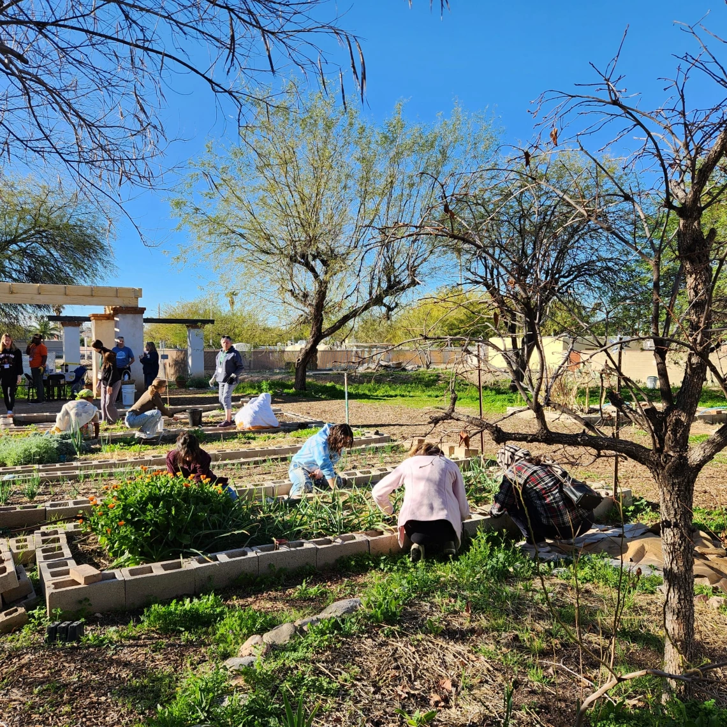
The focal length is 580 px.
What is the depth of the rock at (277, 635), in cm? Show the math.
Edges: (265, 643), (296, 626)
Real span ≈ 19.2 cm
Span in pixels = sqrt((296 - 265)^2 + (643 - 626)^2) = 35 px
Distance = focal length * real span / span in pixels = 580 * 19.2 / 35 = 318.2 cm
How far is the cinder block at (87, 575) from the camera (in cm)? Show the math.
Edges: (69, 574), (101, 574)
Real span ≈ 21.0 cm
Span in pixels = 101 - 69 = 32 px
Distance = focal length * real span / span in pixels = 580 * 21.0 / 32 = 380.6 cm
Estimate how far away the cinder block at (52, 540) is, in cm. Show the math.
Edges: (34, 540), (66, 536)
Real span ≈ 26.1 cm
Span in pixels = sqrt((66 - 34)^2 + (540 - 536)^2) = 32 px
Distance = focal length * real span / span in pixels = 580 * 26.1 / 32 = 473.1 cm
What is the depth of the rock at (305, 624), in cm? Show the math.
Edges: (295, 626), (320, 619)
Real span ≈ 14.7 cm
Span in pixels = sqrt((320 - 295)^2 + (626 - 619)^2) = 26 px
Distance = focal length * real span / span in pixels = 580 * 14.7 / 26 = 327.9 cm
